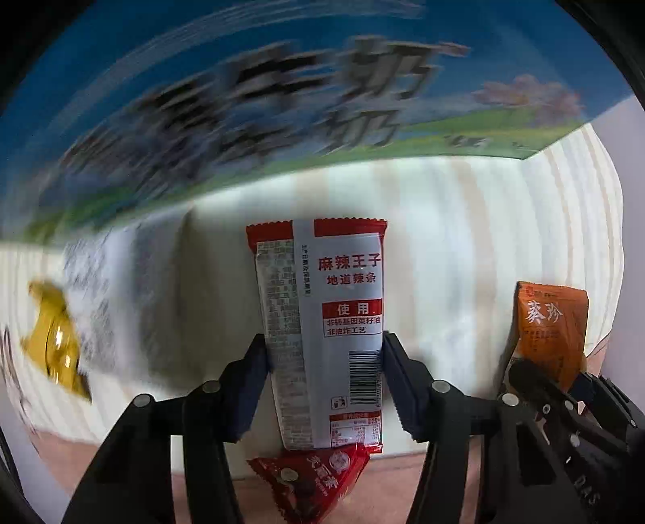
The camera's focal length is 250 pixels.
| the surface at [246, 375] depth from viewpoint | 0.083 m |
| depth reading for the surface at [215, 317] | 0.113 m |
| the surface at [274, 319] camera range | 0.101 m |
| the surface at [493, 168] camera distance | 0.110 m |
| the surface at [402, 243] depth | 0.108 m |
| the surface at [437, 361] depth estimate | 0.110 m |
| the surface at [253, 299] depth (from camera) | 0.112 m |
